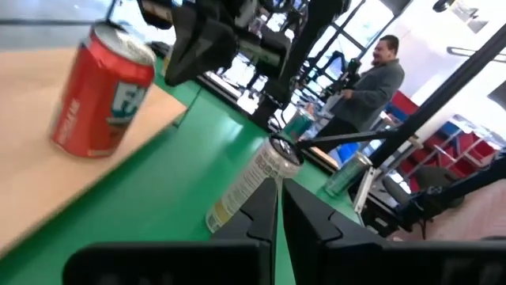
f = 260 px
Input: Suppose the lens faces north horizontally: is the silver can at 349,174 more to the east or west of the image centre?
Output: east
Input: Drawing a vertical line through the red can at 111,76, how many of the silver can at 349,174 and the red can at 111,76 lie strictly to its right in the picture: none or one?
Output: one
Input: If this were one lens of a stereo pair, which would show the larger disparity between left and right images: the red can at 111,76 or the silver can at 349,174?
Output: the red can
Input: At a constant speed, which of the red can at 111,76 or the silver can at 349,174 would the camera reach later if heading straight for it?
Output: the silver can
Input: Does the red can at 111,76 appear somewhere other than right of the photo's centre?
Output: yes
